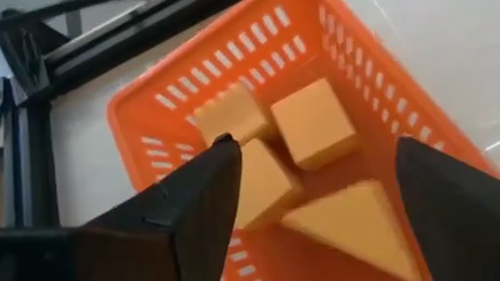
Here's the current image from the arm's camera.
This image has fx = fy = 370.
How far off is the bin at [161, 125] from the hand's fingertips? Around 10.7 centimeters
